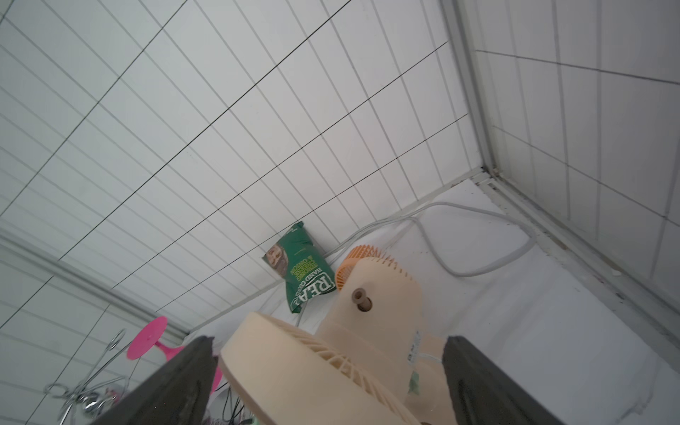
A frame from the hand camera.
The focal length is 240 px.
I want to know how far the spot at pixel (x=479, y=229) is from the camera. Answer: 50.2 centimetres.
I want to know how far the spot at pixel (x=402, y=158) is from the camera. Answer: 59.7 centimetres.
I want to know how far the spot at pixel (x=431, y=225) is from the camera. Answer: 58.0 centimetres.
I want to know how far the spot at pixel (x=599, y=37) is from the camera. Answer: 24.1 centimetres.
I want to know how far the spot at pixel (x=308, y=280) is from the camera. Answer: 60.9 centimetres.
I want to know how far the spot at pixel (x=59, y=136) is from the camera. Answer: 53.9 centimetres.
